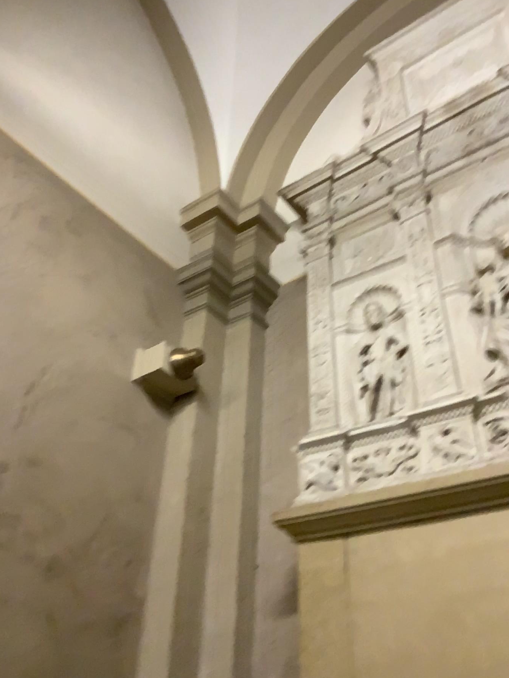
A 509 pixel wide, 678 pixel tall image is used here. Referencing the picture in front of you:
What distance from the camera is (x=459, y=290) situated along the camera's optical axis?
2772mm

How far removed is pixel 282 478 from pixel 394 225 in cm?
144

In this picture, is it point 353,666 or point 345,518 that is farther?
point 345,518

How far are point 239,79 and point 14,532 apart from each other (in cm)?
339

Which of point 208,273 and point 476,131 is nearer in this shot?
point 476,131

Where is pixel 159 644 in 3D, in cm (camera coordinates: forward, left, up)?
(259, 40, -129)

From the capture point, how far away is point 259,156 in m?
4.37

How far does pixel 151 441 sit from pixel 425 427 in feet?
4.55

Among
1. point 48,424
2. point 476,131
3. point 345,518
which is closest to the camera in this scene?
point 345,518

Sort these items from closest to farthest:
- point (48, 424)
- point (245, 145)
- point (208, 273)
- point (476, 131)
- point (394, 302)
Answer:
point (48, 424) < point (394, 302) < point (476, 131) < point (208, 273) < point (245, 145)

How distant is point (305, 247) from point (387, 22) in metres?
1.99

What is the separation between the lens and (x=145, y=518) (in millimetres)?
2905

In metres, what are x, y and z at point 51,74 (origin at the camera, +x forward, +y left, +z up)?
(3.41, 1.13, 1.47)

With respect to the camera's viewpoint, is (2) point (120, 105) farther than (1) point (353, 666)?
Yes

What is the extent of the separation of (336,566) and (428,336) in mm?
1070

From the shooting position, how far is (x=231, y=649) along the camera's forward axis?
103 inches

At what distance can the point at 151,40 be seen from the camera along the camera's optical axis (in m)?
4.45

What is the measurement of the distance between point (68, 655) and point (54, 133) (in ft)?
8.23

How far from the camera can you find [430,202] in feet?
10.3

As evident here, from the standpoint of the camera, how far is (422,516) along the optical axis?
2.26 m

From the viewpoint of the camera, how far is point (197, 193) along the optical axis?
424 centimetres

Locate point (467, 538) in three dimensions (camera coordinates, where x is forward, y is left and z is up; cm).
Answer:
(214, -75, -70)

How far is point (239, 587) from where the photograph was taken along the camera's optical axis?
2.77 meters
